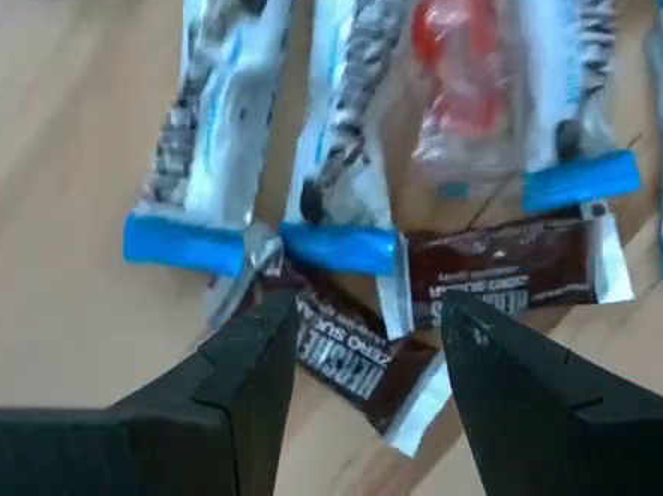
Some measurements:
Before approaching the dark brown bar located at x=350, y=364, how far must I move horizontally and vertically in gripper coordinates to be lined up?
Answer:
left: 0.5 cm, down: 2.7 cm
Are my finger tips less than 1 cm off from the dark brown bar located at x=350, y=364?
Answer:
no
